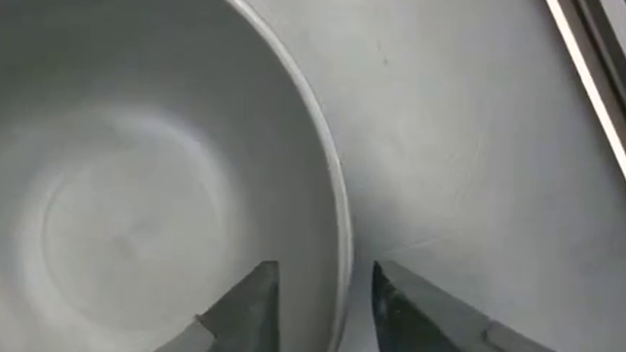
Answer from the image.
black bowl pixel - x=76, y=197
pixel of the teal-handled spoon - No teal-handled spoon visible.
